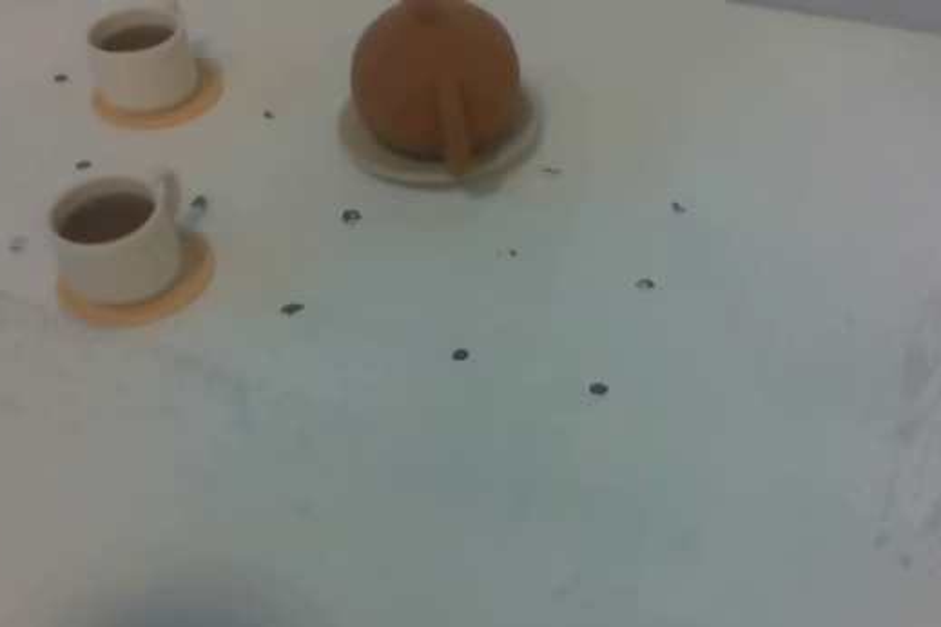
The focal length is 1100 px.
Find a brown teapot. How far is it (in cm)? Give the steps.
Position in the image: (434, 64)
Edges: (357, 46), (516, 111)
Size in pixels = √((516 − 357)² + (111 − 46)²) = 172 px
Real size ≈ 8.7 cm
Depth = focal length × real size / size in pixels = 1100 × 8.7 / 172 = 55.6 cm
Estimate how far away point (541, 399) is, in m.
0.475
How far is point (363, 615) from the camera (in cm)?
41.0
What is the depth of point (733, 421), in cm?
46.4
